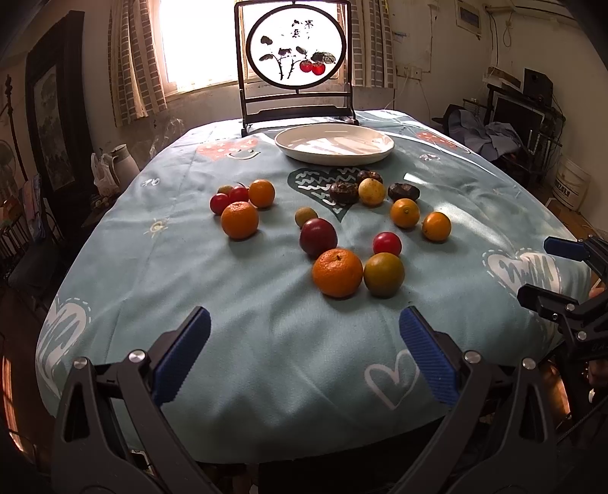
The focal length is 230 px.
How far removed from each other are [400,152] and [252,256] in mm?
417

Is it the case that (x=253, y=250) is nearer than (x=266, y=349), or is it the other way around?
(x=266, y=349)

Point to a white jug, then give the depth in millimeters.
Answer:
(124,163), 799 millimeters

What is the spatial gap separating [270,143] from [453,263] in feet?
1.597

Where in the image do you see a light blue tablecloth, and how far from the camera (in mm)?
[243, 342], 162 mm

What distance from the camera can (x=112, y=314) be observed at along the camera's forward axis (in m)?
0.174

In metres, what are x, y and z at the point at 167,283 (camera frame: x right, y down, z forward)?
(-0.145, 0.045, 0.214)

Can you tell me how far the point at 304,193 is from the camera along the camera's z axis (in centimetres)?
35.0

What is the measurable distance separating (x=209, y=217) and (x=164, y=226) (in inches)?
2.85

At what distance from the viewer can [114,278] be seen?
0.701ft

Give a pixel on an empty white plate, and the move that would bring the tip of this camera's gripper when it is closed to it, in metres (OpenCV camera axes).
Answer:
[334,143], offset (0.073, -0.265, 0.384)

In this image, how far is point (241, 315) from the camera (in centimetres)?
18.2

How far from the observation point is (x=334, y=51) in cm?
52.7

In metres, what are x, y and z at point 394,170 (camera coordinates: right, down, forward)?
(0.169, -0.133, 0.400)

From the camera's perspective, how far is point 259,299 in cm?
19.8

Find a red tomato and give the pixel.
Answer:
(387,243)

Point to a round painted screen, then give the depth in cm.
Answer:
(295,51), 53.6 cm

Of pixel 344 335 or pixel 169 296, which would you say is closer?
pixel 344 335

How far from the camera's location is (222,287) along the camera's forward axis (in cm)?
21.3

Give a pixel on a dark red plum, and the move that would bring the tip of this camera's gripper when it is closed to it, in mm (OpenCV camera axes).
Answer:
(318, 238), offset (14, -38, 97)

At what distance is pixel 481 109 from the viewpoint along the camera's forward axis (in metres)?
1.077

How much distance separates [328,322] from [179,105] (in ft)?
4.663

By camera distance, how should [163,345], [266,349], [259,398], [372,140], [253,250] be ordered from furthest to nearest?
[372,140], [253,250], [266,349], [259,398], [163,345]
